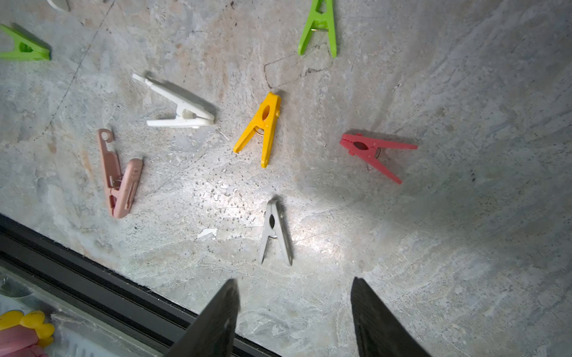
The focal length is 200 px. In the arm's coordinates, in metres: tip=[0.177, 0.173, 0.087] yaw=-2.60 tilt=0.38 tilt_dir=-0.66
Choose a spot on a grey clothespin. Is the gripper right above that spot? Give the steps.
Grey clothespin: at (275, 233)
Spot straight below the gripper: (305, 225)
Gap right in the picture ≈ -0.027 m
Gap up in the picture ≈ -0.007 m
Picture right, in the arm's axes = (cos(yaw), sin(yaw)) = (cos(-2.60), sin(-2.60)) = (-0.857, -0.516)
Picture up, in the arm's axes = (-sin(yaw), cos(yaw)) = (0.516, -0.857)
Move = gap right × picture right + gap up × picture up = -0.027 × (-0.857, -0.516) + (-0.007) × (0.516, -0.857) = (0.020, 0.020) m
New position = tip + move = (0.177, 0.173) + (0.020, 0.020) = (0.197, 0.193) m
Distance to move = √(0.020² + 0.020²) = 0.028 m
Lined up (within 0.02 m)? 0.028 ≥ 0.02, so no
